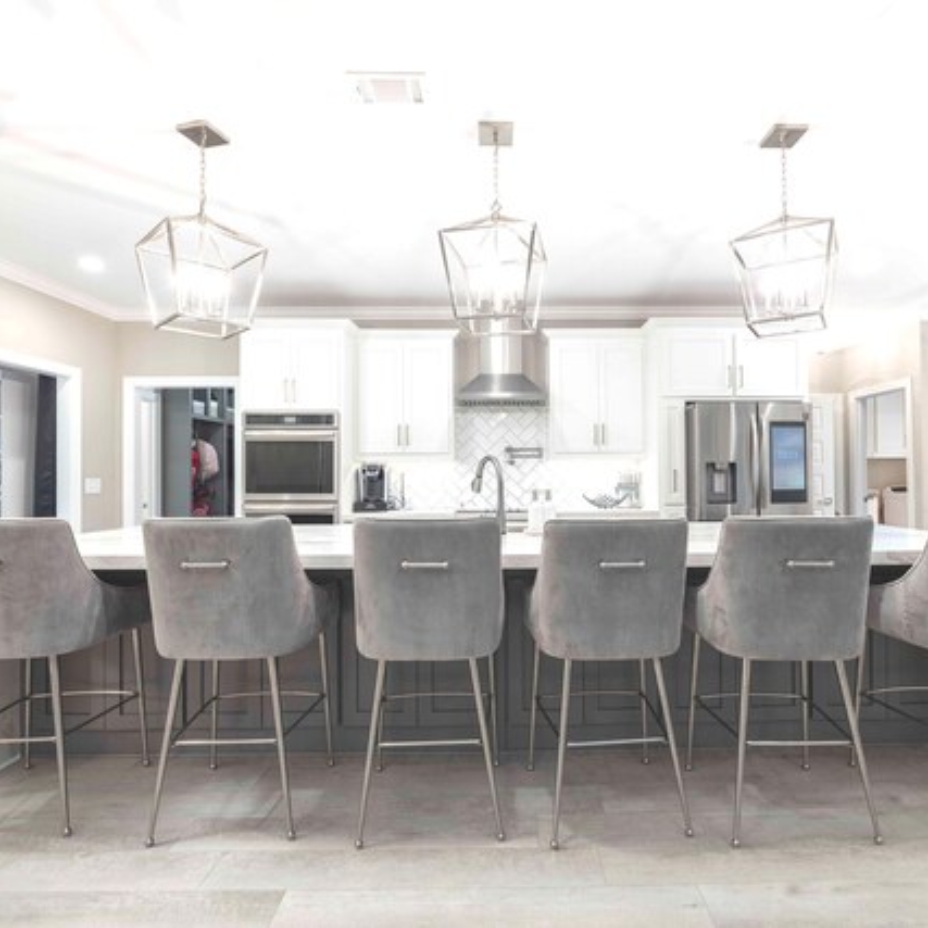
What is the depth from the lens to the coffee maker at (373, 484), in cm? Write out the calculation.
Edges: (370, 462), (370, 512)
Physical size parallel to the image plane ≈ 36.1 cm
Size in the image = 512 - 462 = 50 px
Focal length ≈ 700 px
Distance = focal length × physical size / size in the image = 700 × 36.1 / 50 = 505.4 cm
